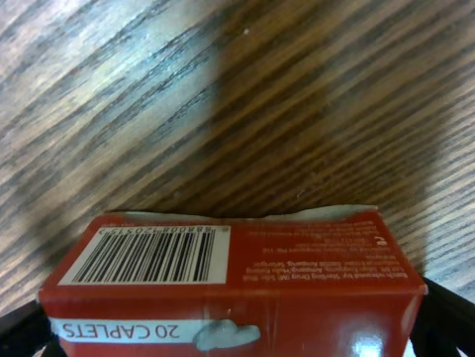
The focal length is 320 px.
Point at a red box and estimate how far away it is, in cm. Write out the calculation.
Pixel: (222, 288)
Endpoints: (45, 283), (424, 283)
Size in the image = 424 − 45 = 379 px
Real size ≈ 7.1 cm
Depth = focal length × real size / size in the image = 320 × 7.1 / 379 = 6.0 cm
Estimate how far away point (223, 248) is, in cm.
7.0
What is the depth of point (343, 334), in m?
0.06
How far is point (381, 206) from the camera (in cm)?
8.3
